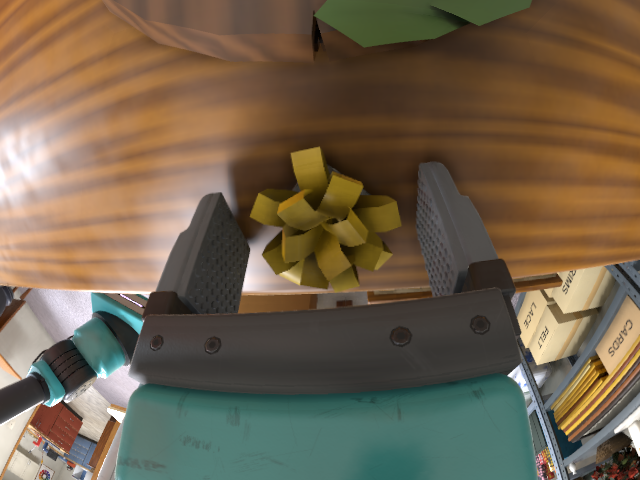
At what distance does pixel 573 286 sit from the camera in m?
1.03

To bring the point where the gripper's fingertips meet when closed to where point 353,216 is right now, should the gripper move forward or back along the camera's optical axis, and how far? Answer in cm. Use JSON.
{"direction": "back", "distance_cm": 2.7}

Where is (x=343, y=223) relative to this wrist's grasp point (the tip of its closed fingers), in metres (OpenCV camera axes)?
(0.006, 0.007, -0.029)

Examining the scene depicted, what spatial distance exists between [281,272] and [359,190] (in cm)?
4.5

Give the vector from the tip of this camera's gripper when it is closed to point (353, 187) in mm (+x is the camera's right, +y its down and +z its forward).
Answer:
(10, -5, -29)

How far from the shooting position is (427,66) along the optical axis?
10.2 cm

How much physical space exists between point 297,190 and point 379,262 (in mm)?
48

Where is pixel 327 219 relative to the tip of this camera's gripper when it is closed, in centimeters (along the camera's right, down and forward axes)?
(0.1, 0.5, -1.1)

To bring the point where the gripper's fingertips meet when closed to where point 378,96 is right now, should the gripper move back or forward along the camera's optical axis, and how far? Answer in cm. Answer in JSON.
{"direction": "back", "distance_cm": 2.0}

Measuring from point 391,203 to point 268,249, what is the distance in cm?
5.2

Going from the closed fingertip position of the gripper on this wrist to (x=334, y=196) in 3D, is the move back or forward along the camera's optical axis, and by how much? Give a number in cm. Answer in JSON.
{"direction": "back", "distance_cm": 2.6}

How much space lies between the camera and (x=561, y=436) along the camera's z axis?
99.7cm

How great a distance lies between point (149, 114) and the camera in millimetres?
118

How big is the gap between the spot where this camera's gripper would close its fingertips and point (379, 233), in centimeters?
3.1

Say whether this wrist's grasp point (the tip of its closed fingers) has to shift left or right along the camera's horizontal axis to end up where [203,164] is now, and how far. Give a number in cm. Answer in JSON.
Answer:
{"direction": "left", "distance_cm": 5.5}

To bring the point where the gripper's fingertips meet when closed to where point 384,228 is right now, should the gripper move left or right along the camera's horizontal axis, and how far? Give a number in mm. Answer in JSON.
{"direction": "right", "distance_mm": 23}

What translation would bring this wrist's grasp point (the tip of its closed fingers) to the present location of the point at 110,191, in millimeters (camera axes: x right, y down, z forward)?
(-118, -14, 10)

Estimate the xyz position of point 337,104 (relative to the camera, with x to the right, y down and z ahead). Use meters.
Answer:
(0.007, -0.054, 0.114)

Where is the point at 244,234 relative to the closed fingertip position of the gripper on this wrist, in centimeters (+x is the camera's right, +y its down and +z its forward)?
(-3.9, 1.0, 1.8)

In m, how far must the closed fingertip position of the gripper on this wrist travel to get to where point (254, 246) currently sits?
0.04
